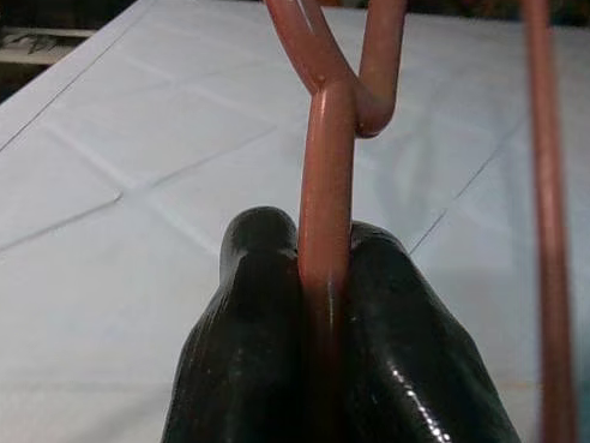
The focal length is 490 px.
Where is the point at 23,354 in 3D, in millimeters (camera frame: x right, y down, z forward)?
(-78, 38, 138)

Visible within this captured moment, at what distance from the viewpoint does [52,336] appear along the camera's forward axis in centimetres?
14.5

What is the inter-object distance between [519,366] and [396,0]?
0.387 ft

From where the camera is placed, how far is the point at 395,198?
9.65 inches

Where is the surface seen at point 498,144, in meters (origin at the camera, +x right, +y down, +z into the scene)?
(0.135, -0.052, 0.326)

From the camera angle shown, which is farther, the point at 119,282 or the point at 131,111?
the point at 131,111

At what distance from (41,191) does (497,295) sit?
195 millimetres

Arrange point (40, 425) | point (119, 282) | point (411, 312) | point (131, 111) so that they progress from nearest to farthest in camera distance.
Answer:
point (411, 312) → point (40, 425) → point (119, 282) → point (131, 111)

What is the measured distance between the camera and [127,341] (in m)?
0.147

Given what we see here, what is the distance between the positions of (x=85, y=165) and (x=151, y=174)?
0.034m

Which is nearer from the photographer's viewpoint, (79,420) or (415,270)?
(415,270)

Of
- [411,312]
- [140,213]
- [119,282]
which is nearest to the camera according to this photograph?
[411,312]

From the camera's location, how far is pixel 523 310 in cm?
18.1

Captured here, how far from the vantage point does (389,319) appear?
0.062 m

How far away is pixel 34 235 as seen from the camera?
18.5 cm

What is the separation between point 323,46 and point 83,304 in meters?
0.121

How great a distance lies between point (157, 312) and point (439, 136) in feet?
0.776

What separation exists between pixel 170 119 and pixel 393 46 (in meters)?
0.230

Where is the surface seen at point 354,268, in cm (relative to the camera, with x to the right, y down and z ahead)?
(0.9, 0.7, 7.1)

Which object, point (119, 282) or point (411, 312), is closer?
point (411, 312)

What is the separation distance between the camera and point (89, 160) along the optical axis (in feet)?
0.795

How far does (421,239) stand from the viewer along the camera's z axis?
0.708ft

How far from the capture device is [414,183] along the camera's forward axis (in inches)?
10.32
